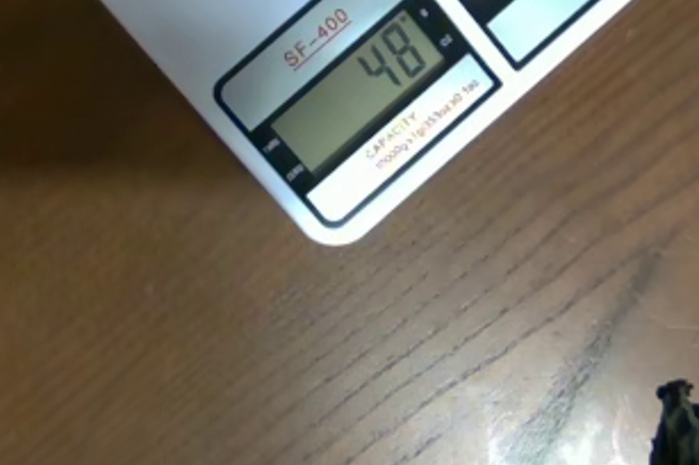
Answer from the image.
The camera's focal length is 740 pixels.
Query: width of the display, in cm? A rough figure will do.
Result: 2 cm
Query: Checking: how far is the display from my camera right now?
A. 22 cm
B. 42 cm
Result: A
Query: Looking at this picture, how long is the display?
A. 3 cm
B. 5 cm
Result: B
